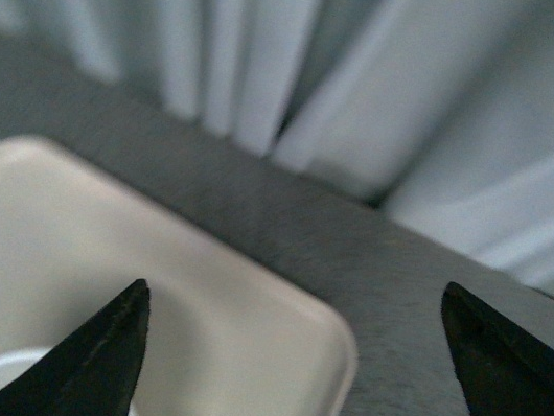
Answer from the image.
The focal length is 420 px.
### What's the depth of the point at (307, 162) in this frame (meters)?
0.336 meters.

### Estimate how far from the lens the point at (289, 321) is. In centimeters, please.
34.0 centimeters.

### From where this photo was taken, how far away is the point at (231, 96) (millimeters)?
318 millimeters.

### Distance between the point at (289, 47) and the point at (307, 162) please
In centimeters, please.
9.8 centimeters.

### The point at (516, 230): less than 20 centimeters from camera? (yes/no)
No.

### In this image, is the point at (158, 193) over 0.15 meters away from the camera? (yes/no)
Yes.

